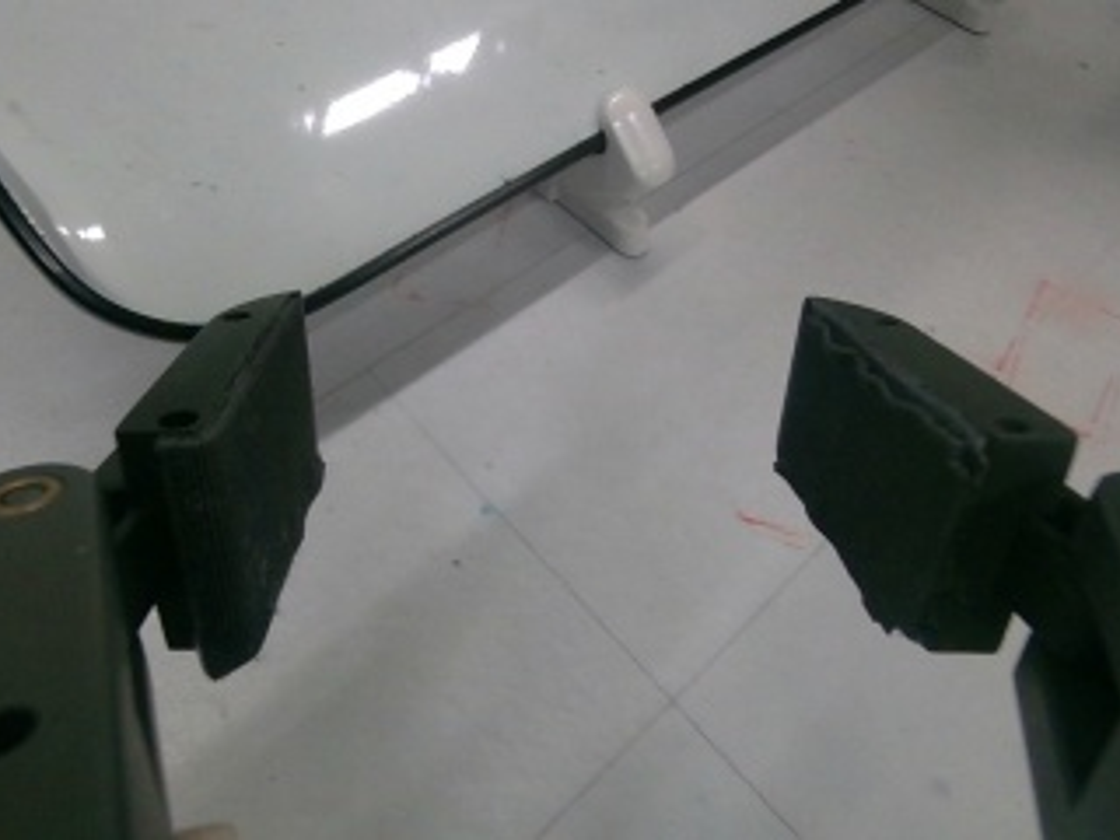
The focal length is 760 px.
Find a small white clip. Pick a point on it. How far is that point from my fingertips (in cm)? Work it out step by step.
Where the fingertips would meet: pixel (537, 387), depth ≈ 10.8 cm
Small white clip: pixel (600, 190), depth ≈ 18.1 cm
Forward = object depth - fingertip depth = 18.1 - 10.8 = 7.3 cm
Right of the fingertips ≈ 1.8 cm
Down from the fingertips ≈ -5.0 cm
Total distance = sqrt(forward^2 + right^2 + down^2) = sqrt(7.3^2 + 1.8^2 + (-5.0)^2) = 9.0 cm
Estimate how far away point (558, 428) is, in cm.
16.4
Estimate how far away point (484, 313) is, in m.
0.180
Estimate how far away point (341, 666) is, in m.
0.135
